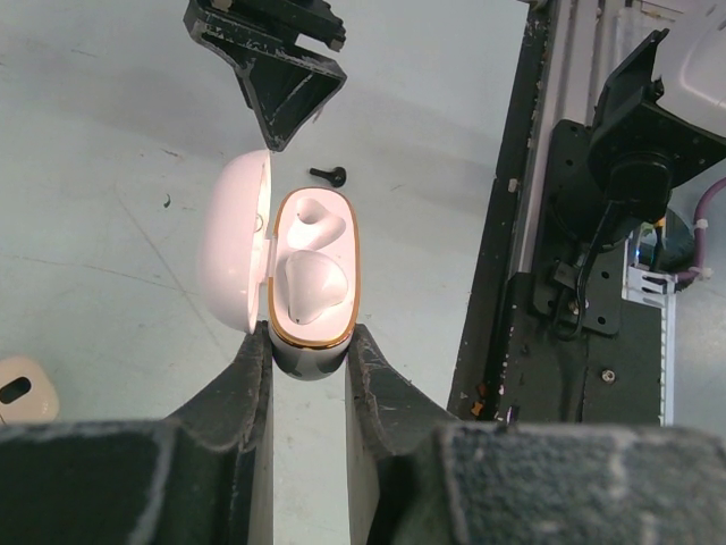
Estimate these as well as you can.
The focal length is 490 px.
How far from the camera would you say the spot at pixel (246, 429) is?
approximately 0.070 m
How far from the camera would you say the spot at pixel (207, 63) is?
approximately 0.440 m
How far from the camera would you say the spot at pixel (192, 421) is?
approximately 0.073 m
